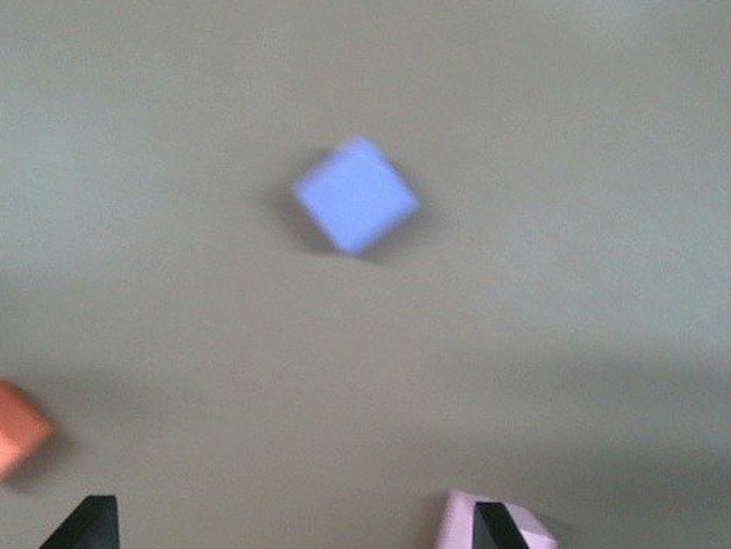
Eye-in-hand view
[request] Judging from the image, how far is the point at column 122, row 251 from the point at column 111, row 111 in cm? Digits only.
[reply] 10.9
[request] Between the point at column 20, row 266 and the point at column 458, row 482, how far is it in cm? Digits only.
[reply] 39.0
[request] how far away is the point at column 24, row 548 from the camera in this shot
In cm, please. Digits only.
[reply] 45.8
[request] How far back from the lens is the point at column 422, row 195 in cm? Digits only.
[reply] 48.6
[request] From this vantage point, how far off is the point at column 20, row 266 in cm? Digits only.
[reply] 45.8
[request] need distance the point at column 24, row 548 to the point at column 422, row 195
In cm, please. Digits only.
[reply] 42.8
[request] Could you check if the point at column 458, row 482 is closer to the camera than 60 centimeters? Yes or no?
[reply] Yes.
